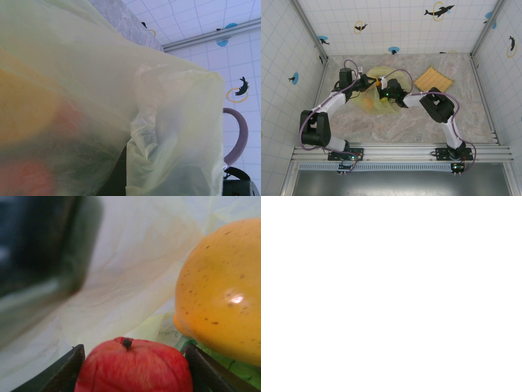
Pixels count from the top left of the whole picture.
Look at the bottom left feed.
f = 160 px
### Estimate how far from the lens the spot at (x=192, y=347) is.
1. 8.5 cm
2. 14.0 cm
1

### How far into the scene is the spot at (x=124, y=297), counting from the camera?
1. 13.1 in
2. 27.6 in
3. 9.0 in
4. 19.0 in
1

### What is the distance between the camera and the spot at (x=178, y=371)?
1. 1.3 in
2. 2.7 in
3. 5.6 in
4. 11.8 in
2

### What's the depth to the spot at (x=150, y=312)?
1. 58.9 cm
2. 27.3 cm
2

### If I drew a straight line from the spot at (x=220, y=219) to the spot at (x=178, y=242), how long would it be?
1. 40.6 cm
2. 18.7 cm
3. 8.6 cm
3

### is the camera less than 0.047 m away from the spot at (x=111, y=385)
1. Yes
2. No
2

